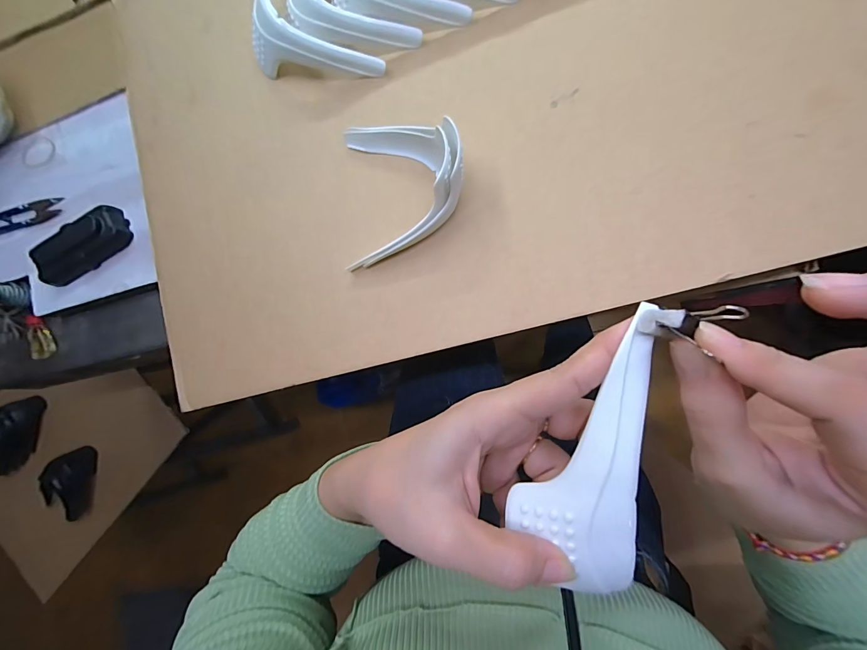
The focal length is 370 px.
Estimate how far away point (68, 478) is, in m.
0.705
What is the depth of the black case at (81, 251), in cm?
41.2
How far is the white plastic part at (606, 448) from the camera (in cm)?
14.9
